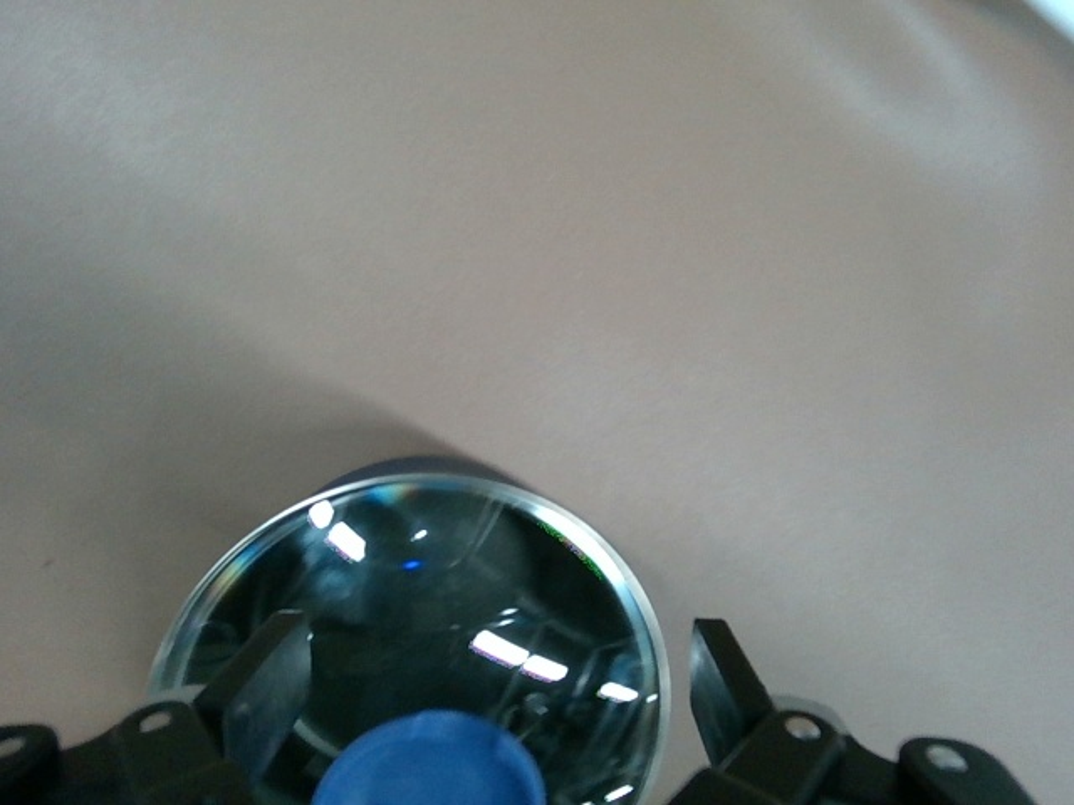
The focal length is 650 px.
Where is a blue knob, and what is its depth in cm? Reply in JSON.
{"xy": [427, 765], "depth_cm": 16.1}
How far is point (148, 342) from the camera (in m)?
0.27
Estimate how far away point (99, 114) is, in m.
0.26
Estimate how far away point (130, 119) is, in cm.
26.2
